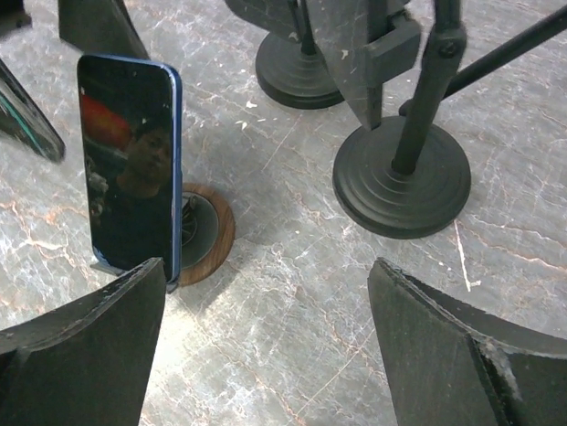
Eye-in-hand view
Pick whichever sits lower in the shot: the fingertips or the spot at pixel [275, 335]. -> The spot at pixel [275, 335] is lower in the shot.
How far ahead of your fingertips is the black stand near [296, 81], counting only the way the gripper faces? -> About 26 centimetres along the axis.
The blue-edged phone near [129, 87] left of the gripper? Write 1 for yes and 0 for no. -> 1
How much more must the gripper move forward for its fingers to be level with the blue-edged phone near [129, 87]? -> Still 12 centimetres.
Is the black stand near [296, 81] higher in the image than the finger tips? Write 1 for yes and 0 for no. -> 1.
